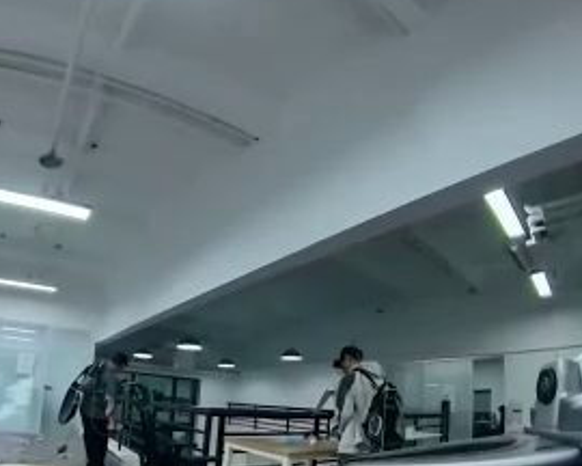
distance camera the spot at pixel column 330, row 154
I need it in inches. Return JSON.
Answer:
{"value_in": 102.6}
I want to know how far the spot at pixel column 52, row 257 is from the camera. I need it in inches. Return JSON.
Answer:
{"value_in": 207.7}
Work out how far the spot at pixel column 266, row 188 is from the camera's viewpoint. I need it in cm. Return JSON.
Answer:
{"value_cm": 301.6}
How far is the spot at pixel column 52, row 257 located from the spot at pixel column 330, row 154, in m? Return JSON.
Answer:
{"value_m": 5.561}
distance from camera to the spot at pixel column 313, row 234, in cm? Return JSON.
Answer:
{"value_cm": 246.5}
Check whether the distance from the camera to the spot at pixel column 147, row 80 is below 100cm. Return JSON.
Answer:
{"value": false}
